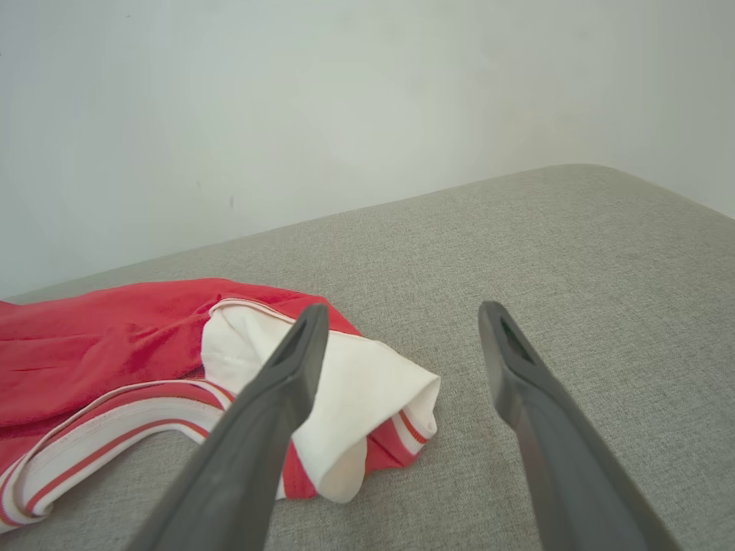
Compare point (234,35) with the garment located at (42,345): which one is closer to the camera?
The garment located at (42,345).
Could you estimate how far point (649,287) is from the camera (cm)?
~21.6cm.
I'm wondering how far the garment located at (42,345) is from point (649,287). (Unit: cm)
~39.5cm.
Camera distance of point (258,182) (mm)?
~593mm.
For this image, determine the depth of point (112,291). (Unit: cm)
~29.5cm.
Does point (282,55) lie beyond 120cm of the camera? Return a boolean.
False
